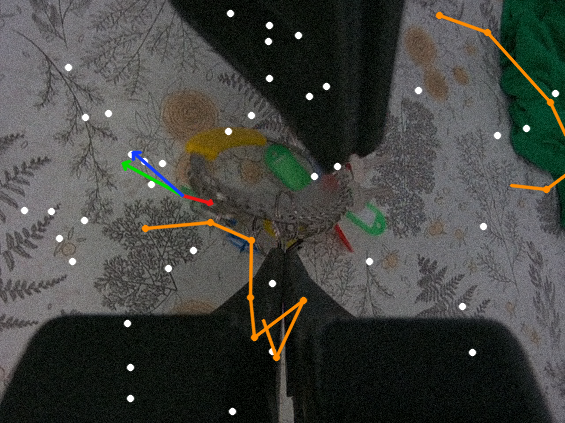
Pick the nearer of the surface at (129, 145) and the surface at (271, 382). the surface at (271, 382)
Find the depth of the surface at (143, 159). 22.6 centimeters
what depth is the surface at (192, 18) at 10.8 centimeters
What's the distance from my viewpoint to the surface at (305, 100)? 10.4 centimeters
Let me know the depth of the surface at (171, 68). 24.1 centimeters
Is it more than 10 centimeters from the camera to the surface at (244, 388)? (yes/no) no
